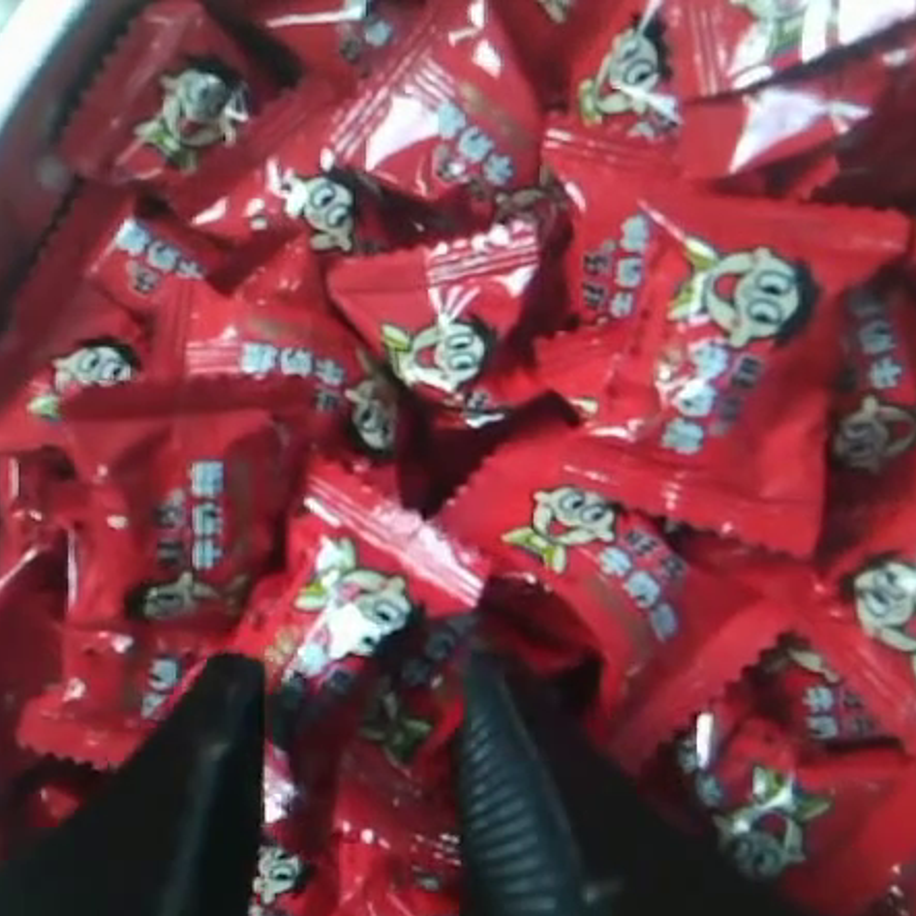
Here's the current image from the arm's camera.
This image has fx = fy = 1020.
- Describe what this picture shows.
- Two black gripper fingers reach into a pile of shiny red packets printed with a cartoon face and pale lettering.
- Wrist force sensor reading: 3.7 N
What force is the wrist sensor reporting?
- 3.7 N
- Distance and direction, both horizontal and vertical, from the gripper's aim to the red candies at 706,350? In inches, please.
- Right 1.6 inches; up 1.6 inches.
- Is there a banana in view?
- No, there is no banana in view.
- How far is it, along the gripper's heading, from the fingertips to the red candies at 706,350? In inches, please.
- About 0.7 inches.
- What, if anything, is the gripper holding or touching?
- Possibly touching wrapped candies
